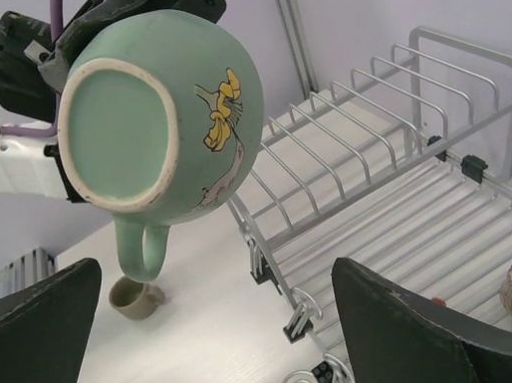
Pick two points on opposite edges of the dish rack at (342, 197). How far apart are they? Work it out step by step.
Real size ≈ 32.8 cm
Edge pixels: (250, 260), (507, 183)
Size in pixels = √((507 − 250)² + (260 − 183)²) = 268 px
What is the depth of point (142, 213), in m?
0.135
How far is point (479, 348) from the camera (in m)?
0.067
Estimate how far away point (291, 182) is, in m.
0.717
